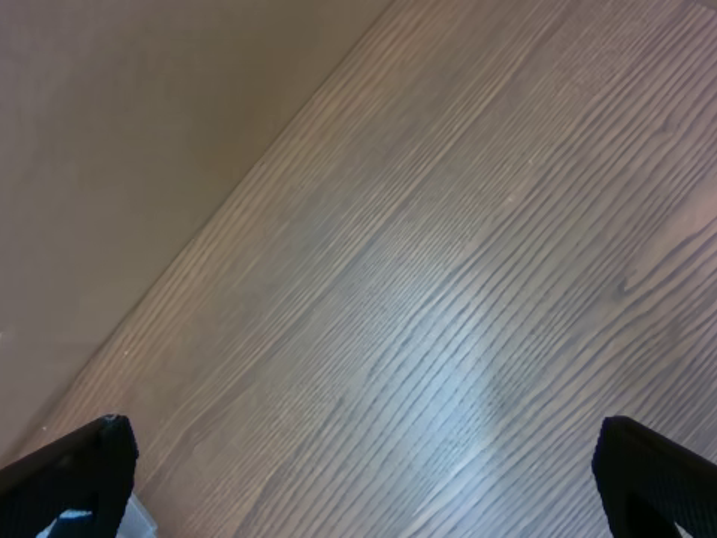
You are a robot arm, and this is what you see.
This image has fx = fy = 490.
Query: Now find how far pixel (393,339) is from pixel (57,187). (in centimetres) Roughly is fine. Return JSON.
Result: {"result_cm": 32}
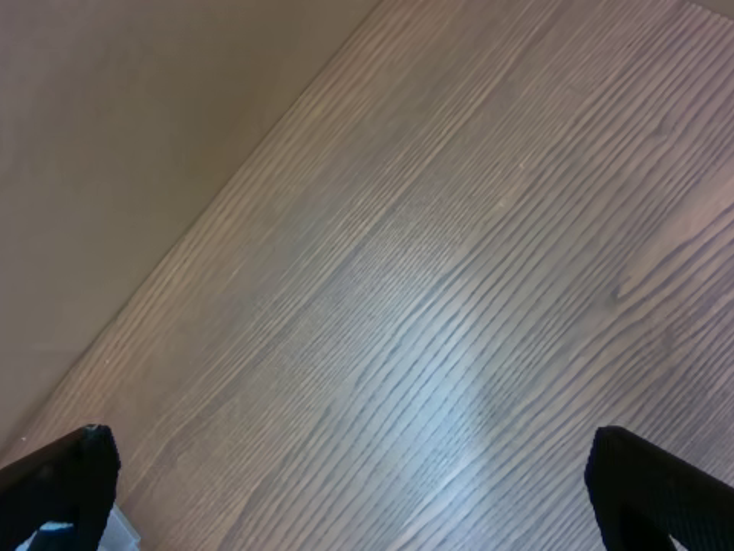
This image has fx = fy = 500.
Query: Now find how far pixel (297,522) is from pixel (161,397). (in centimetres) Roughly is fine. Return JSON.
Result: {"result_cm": 20}
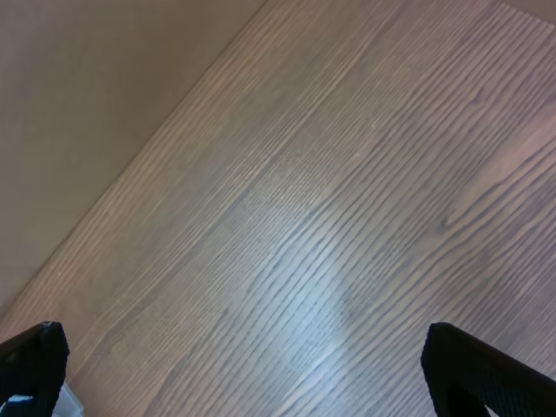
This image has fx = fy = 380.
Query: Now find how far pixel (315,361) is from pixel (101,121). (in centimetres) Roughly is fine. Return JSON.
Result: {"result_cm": 39}
